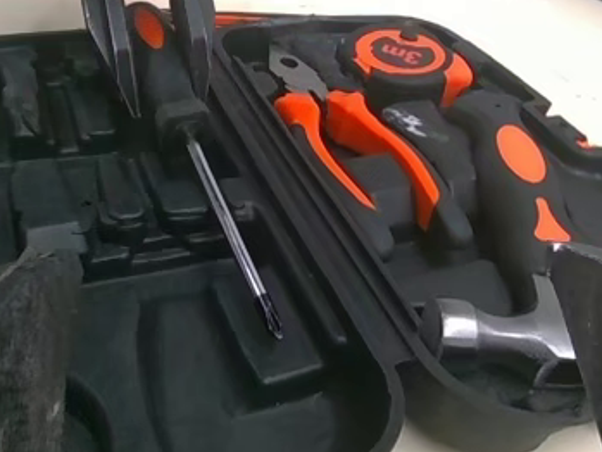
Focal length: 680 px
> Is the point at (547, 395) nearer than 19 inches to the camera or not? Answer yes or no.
Yes
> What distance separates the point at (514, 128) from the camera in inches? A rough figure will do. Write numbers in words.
Eleven inches
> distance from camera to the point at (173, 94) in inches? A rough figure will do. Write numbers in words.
Ten inches
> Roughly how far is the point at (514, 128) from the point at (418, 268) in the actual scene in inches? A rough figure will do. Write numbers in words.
Three inches
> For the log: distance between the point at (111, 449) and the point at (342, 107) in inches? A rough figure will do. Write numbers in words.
Seven inches
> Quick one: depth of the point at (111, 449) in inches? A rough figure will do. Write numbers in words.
Seven inches
